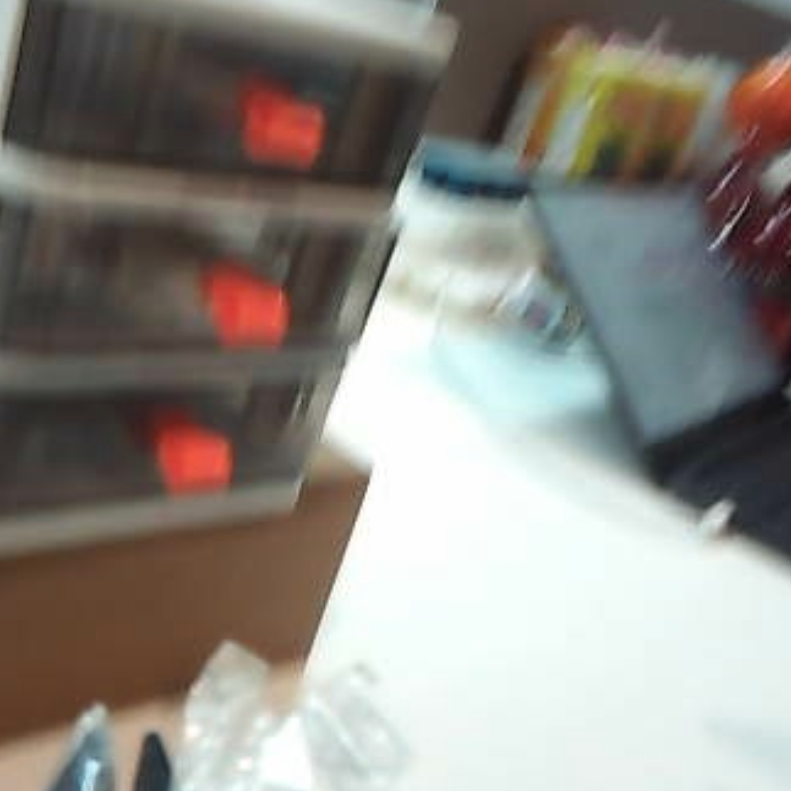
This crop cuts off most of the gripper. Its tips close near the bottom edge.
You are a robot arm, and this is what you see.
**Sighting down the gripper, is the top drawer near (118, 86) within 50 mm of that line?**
yes

